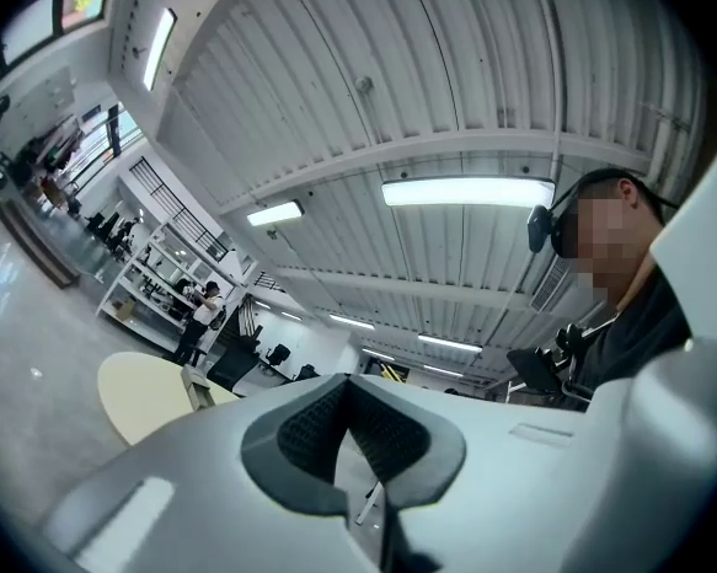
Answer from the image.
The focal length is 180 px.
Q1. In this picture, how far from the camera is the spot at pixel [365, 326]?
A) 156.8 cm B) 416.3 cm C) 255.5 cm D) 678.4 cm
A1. B) 416.3 cm

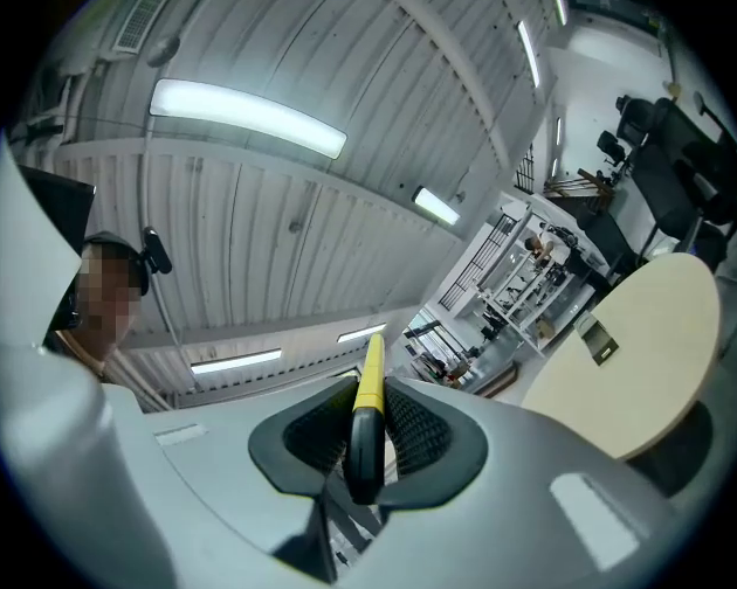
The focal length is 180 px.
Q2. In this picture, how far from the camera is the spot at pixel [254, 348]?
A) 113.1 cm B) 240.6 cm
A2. B) 240.6 cm

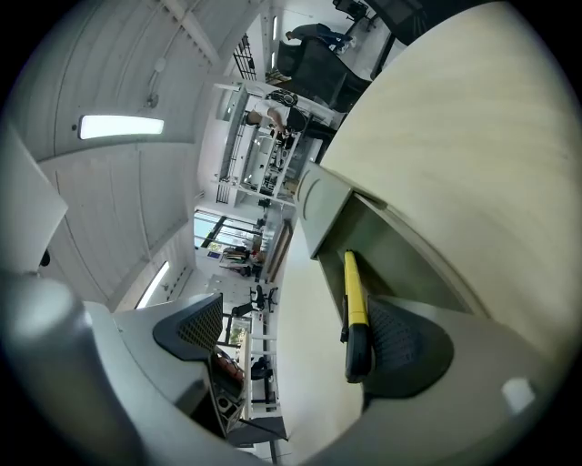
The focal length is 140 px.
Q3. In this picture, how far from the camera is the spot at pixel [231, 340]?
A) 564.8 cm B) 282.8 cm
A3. B) 282.8 cm

